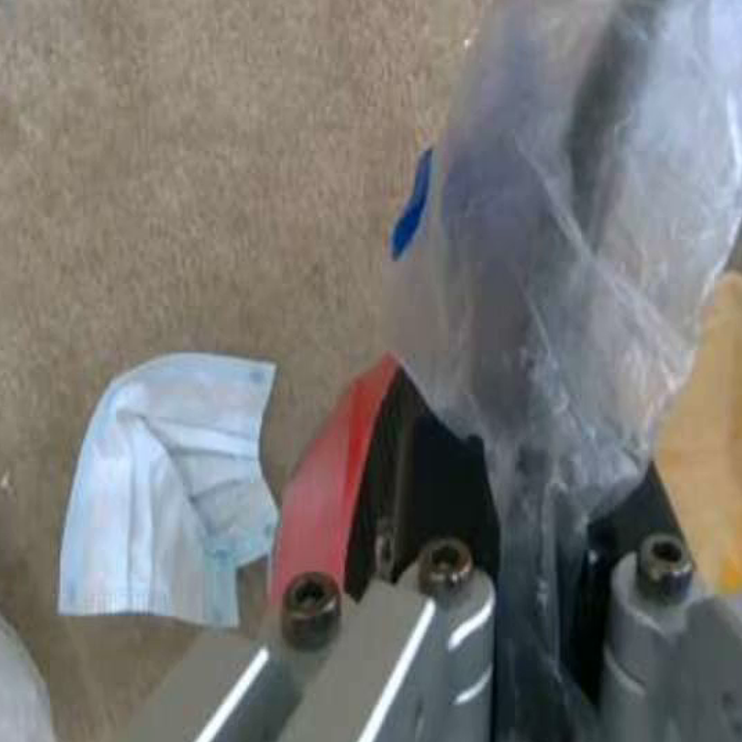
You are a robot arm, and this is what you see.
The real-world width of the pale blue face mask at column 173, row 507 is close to 4.0 in.
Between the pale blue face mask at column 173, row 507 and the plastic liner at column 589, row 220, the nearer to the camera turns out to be the plastic liner.
